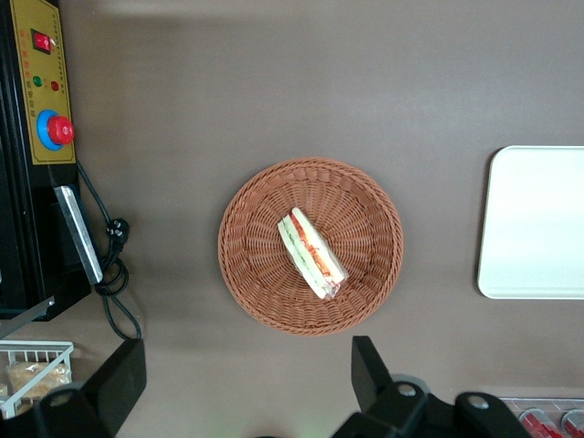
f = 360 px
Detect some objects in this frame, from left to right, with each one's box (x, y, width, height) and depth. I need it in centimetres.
- white plastic basket: [0, 340, 74, 79]; 66.7 cm
- black yellow control box: [0, 0, 89, 318]; 50.2 cm
- packaged bread: [7, 362, 64, 38]; 65.0 cm
- round wicker basket: [218, 158, 185, 178]; 59.4 cm
- wrapped sandwich: [277, 207, 72, 92]; 53.0 cm
- white rectangular tray: [478, 146, 106, 153]; 60.5 cm

